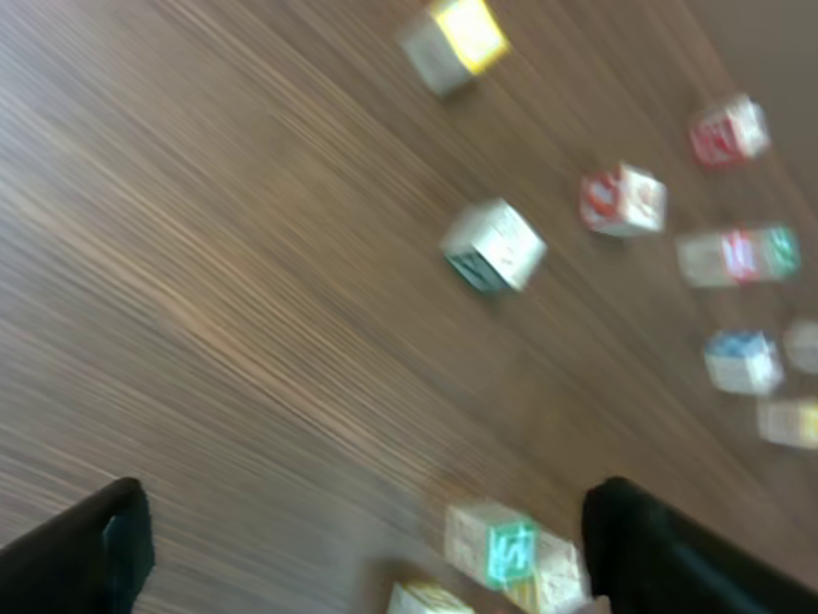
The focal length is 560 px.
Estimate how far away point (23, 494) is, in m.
0.197
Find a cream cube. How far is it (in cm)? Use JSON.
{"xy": [496, 249], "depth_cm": 26.4}
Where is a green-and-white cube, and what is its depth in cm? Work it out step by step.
Location: (491, 534)
Opposite edges: (444, 542), (535, 547)
Apparent size = √((535 - 444)² + (547 - 542)²) = 91 px
True size ≈ 4.5 cm
Distance = focal length · true size / apparent size = 560 · 4.5 / 91 = 27.7 cm
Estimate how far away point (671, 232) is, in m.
0.377
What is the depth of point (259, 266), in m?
0.240
